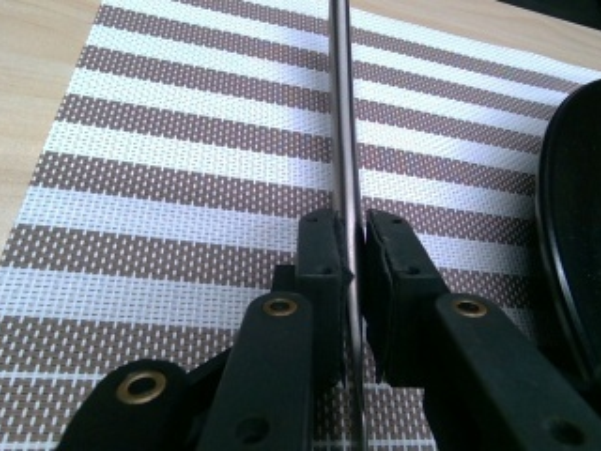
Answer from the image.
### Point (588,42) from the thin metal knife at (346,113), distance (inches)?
8.1 inches.

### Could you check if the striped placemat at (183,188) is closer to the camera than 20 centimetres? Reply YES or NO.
YES.

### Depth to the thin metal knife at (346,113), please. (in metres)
0.112 metres.

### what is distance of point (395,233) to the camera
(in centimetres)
9.0 centimetres.

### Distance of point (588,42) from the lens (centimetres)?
22.7 centimetres.

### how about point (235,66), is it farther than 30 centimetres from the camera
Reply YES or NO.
NO.

